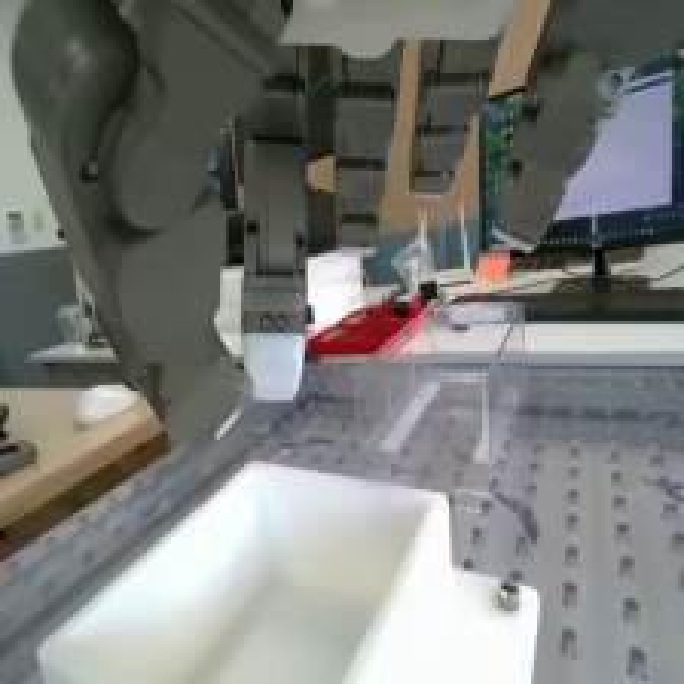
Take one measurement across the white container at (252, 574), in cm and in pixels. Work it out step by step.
True span ≈ 12.4 cm
Edge pixels: (120, 574), (450, 574)
Span in the image = 450 − 120 = 330 px
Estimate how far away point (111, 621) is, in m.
0.147
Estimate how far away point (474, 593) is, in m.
0.199
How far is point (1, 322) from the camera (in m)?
2.729
